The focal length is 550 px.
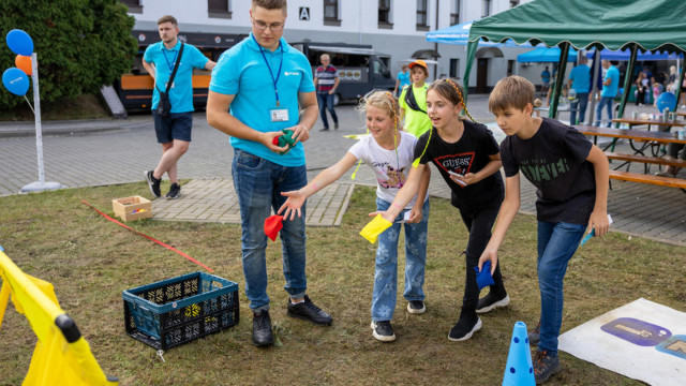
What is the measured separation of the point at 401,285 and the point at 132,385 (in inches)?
85.2

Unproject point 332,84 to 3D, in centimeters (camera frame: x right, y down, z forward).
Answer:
(-27, -292, 1488)

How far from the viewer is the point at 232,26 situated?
2755 cm

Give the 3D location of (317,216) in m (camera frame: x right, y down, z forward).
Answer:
(-0.29, 0.26, 6.30)

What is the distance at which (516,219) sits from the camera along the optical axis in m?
6.25

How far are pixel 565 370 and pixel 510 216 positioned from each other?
3.07 feet

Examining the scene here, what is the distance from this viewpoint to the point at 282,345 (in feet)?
11.2

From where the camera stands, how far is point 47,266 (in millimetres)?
4633

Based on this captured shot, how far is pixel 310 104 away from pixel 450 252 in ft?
7.33

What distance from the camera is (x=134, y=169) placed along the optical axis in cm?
950

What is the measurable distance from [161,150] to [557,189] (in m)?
10.3

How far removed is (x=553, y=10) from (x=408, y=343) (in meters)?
6.40

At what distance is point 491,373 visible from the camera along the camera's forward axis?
3.08 m

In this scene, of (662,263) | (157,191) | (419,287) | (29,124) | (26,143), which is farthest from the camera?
(29,124)

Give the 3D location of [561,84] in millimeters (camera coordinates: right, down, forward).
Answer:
(4016, -2003, 10188)

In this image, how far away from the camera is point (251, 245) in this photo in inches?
132

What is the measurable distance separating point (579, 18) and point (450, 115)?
5.69 meters

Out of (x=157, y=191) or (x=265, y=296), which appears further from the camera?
(x=157, y=191)

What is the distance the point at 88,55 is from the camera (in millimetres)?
16516

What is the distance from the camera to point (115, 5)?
17234 millimetres

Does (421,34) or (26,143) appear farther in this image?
(421,34)

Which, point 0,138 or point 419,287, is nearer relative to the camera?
point 419,287

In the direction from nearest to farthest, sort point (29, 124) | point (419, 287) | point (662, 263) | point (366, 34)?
point (419, 287)
point (662, 263)
point (29, 124)
point (366, 34)
